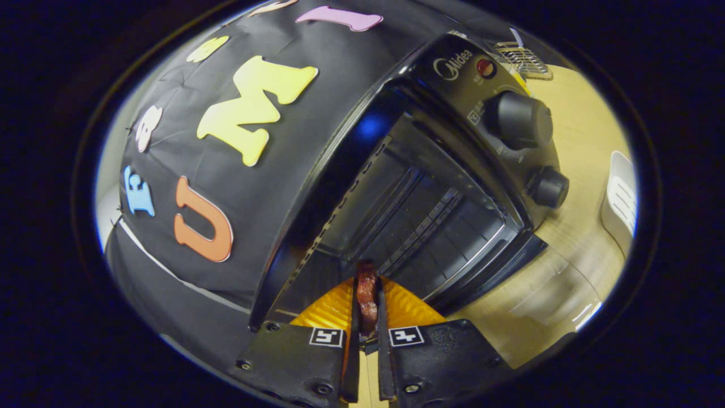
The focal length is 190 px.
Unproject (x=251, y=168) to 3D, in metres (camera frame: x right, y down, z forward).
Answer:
(-0.304, -0.125, 0.415)

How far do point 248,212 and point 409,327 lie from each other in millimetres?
540

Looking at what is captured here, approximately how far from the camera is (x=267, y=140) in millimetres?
395

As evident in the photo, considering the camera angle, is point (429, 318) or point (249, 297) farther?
point (249, 297)

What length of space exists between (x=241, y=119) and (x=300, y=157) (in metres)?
0.233

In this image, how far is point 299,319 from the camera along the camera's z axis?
0.233 ft

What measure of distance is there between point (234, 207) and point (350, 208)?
35.9cm

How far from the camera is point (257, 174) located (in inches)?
16.64

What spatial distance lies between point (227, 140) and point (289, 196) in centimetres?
27.8

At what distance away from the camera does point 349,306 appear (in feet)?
0.294

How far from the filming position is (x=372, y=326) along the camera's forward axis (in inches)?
3.46

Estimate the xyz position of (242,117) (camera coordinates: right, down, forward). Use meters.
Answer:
(-0.333, -0.288, 0.350)

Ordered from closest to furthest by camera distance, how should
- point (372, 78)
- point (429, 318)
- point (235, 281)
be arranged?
point (429, 318) < point (372, 78) < point (235, 281)

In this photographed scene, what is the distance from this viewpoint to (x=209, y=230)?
0.466 metres

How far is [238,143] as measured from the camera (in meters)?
0.377

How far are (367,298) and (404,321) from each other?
0.032 meters

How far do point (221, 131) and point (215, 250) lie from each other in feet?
1.585

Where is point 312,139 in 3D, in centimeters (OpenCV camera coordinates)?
(-12.4, -19.6, 40.8)

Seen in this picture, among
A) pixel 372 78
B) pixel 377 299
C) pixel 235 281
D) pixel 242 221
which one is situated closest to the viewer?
pixel 377 299

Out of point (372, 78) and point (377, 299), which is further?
point (372, 78)

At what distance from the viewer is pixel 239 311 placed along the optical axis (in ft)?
2.073

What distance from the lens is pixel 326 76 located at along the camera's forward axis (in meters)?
0.332

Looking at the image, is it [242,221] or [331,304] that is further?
[242,221]
